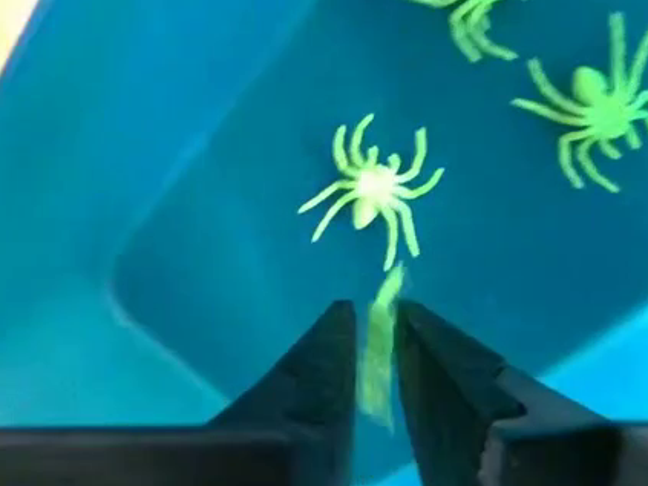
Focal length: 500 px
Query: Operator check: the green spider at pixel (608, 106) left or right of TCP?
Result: right
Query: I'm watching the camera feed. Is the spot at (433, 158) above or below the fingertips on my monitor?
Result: Above
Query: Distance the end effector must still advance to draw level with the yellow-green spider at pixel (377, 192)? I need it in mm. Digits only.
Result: 21
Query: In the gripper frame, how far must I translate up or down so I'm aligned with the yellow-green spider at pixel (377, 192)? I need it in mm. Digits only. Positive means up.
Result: 23
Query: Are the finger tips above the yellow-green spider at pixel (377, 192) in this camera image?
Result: No
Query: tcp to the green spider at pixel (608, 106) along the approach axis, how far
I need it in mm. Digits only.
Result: 12
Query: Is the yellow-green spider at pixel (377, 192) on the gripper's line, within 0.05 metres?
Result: Yes
